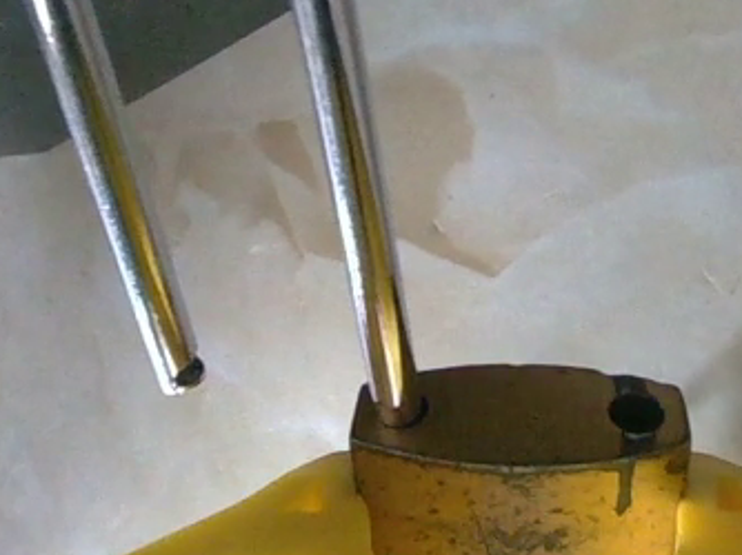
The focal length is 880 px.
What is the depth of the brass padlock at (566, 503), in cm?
8.3
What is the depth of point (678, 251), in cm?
9.6
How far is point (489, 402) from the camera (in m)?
0.084
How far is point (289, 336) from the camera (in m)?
0.134
